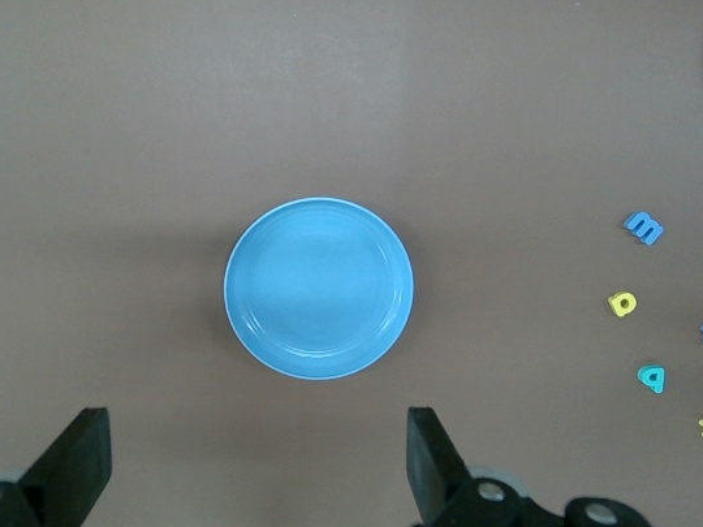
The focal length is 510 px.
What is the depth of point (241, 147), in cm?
52.0
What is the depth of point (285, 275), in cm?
53.6
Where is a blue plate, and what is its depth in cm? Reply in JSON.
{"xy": [318, 280], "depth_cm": 53.9}
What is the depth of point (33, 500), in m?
0.11
